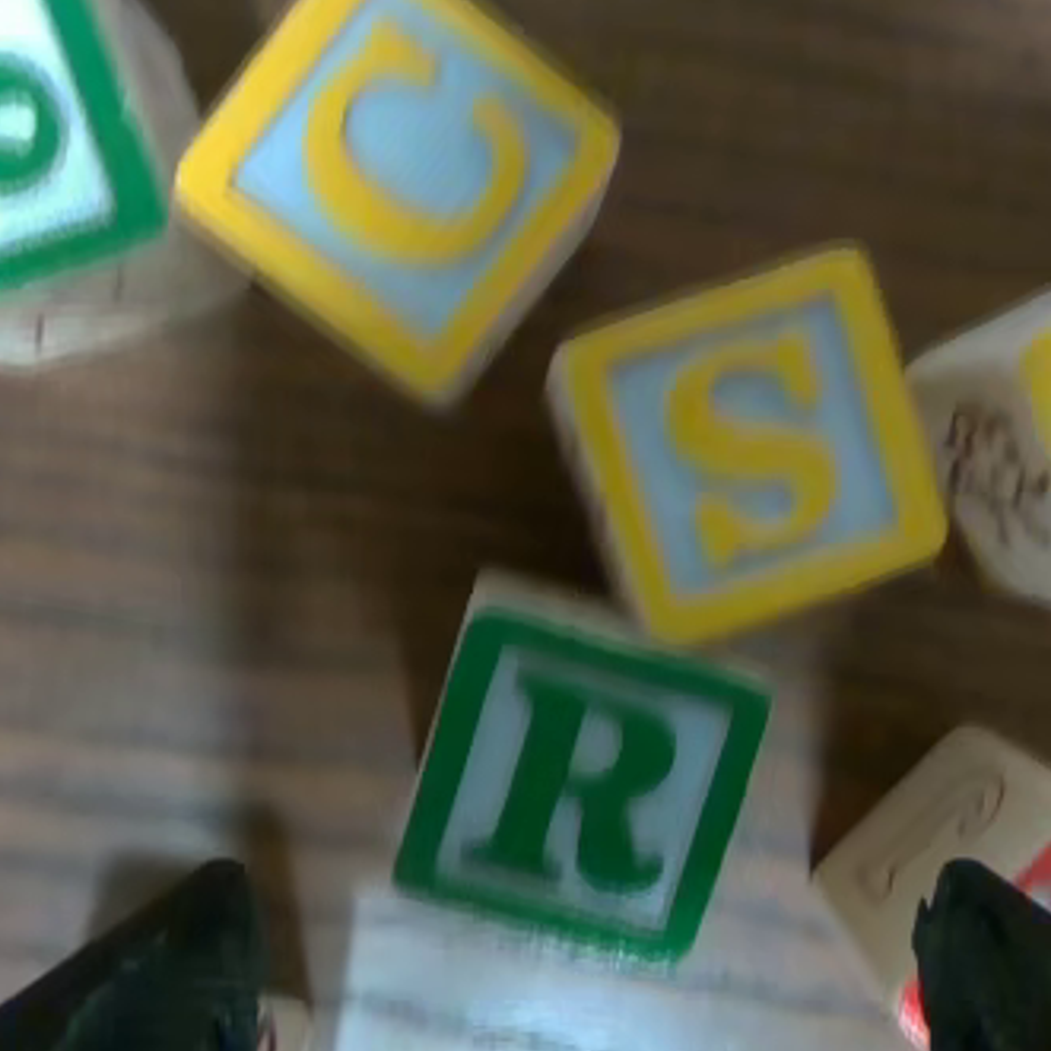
If the green cube at <598, 731> were exchanged with the yellow cube at <395, 169>, would the green cube at <598, 731> have to travel rightward in the camera's view? No.
With zero at the image's left edge, would a horizontal ruler reading at the yellow cube at <395, 169> exceed one at the green cube at <598, 731>? No.
Sliding a ruler held flat across the picture from its top edge downward, which of the yellow cube at <395, 169> or the green cube at <598, 731> does the ruler reach first? The yellow cube.
